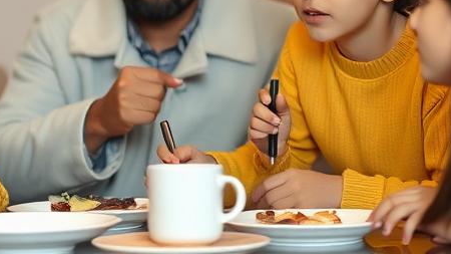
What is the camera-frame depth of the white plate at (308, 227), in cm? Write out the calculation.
Edge pixels: (230, 227), (370, 225)
Physical size across the line of sight ~ 15.6 cm
Size in pixels = sqrt((370 - 230)**2 + (227 - 225)**2) = 140 px
Focal length ~ 1410 px
Depth = focal length * physical size / size in pixels = 1410 * 15.6 / 140 = 157.1 cm
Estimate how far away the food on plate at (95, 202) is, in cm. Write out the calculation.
Edge pixels: (49, 203), (137, 201)
Physical size across the line of sight ~ 12.0 cm
Size in pixels = sqrt((137 - 49)**2 + (203 - 201)**2) = 88 px
Depth = focal length * physical size / size in pixels = 1410 * 12.0 / 88 = 192.3 cm
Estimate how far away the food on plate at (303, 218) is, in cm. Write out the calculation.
Edge pixels: (254, 217), (340, 217)
Physical size across the line of sight ~ 10.2 cm
Size in pixels = 340 - 254 = 86 px
Depth = focal length * physical size / size in pixels = 1410 * 10.2 / 86 = 167.2 cm
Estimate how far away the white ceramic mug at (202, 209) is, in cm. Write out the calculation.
Edge pixels: (148, 202), (245, 202)
Physical size across the line of sight ~ 10.3 cm
Size in pixels = 245 - 148 = 97 px
Depth = focal length * physical size / size in pixels = 1410 * 10.3 / 97 = 149.7 cm
